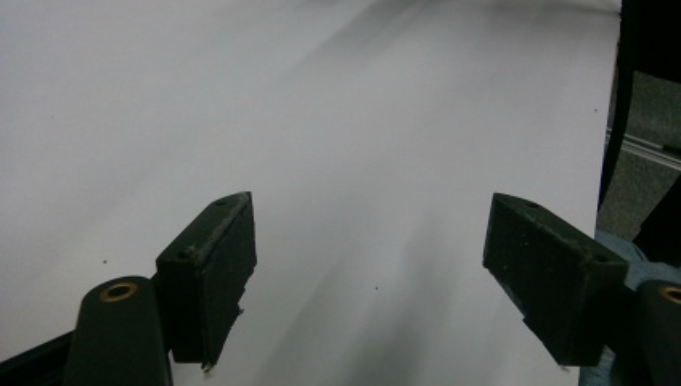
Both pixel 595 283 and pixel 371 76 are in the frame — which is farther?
pixel 371 76

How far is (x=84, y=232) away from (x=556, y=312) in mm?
170

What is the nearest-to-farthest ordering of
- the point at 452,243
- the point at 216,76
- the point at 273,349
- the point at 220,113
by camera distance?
the point at 273,349 → the point at 452,243 → the point at 220,113 → the point at 216,76

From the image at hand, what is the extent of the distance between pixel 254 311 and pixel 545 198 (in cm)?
14.2

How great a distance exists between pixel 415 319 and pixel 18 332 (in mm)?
140

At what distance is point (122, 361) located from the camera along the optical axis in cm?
5.0

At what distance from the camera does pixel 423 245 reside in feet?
0.485

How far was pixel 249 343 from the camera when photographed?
0.121 metres

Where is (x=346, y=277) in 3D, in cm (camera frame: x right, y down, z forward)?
(0.3, 3.4, 13.8)

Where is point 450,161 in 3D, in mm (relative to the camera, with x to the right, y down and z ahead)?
(57, -16, 179)

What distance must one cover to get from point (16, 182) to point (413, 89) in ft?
0.696

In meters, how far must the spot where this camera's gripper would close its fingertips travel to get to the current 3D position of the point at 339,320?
0.044

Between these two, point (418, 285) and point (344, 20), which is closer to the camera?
point (418, 285)

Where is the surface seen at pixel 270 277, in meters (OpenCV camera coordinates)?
(-0.027, 0.033, 0.137)

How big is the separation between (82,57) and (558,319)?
28.4 centimetres

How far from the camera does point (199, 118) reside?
7.53 inches

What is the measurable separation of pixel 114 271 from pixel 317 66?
0.530ft

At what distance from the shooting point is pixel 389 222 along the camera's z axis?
155mm

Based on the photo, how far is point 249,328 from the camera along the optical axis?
0.408ft

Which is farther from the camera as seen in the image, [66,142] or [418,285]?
[66,142]

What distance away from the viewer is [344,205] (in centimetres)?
15.9

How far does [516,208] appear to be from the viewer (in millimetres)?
84

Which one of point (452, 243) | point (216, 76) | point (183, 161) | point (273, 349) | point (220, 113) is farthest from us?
point (216, 76)

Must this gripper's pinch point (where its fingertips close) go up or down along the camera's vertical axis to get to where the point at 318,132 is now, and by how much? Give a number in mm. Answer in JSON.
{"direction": "up", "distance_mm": 39}

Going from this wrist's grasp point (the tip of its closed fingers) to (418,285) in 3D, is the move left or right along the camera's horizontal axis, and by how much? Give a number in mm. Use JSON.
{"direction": "right", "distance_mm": 21}

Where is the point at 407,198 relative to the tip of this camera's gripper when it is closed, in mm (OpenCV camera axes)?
(21, -4, 50)

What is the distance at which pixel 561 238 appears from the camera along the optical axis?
7.2 cm
